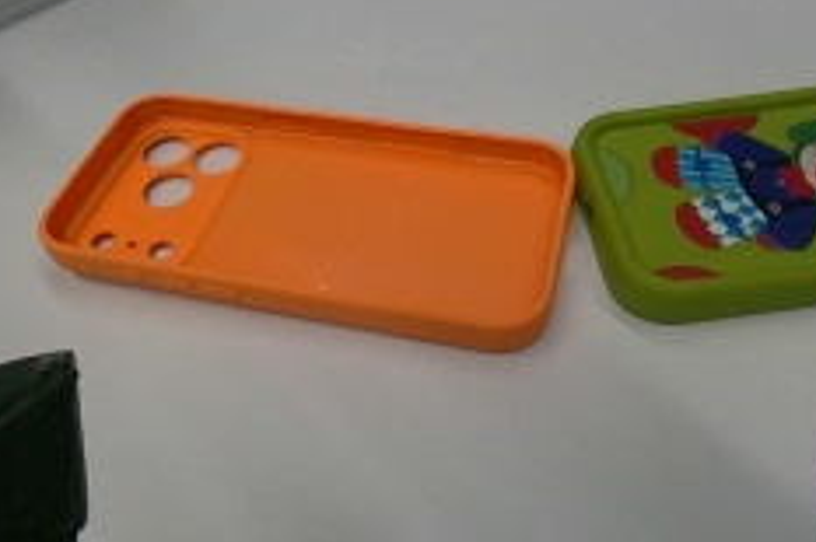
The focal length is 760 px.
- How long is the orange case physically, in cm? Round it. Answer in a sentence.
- Based on the photo, the length of the orange case is estimated at 16 centimeters.
